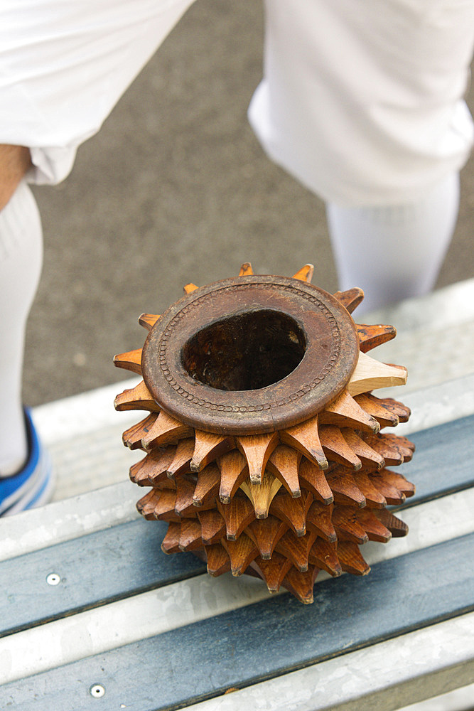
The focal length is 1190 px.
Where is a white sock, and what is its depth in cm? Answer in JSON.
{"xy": [394, 244], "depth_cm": 118.1}
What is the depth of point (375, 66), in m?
1.02
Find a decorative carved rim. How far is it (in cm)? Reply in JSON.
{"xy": [273, 397], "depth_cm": 71.4}
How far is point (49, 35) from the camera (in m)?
0.85
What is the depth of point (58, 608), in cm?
80.4
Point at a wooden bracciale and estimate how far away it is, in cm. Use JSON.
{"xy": [268, 428], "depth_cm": 70.0}
